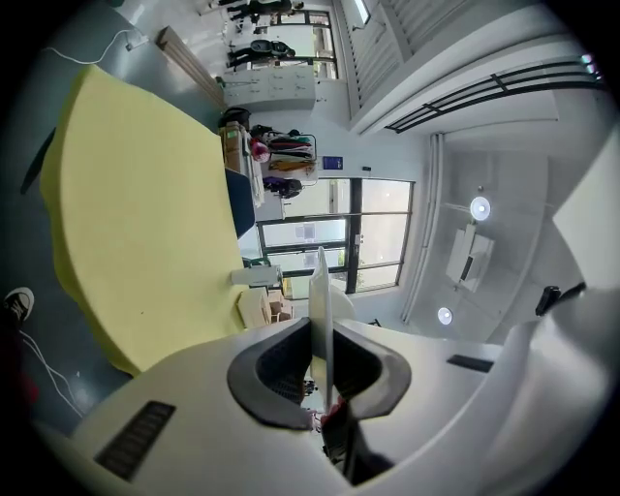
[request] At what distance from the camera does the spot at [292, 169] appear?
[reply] Estimated at 2.48 m.
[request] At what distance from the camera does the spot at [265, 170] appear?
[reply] Estimated at 2.69 m.
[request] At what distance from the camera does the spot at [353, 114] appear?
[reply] Estimated at 2.58 m.
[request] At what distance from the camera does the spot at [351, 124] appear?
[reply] Estimated at 2.62 m.
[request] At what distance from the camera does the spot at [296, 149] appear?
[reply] Estimated at 2.44 m.
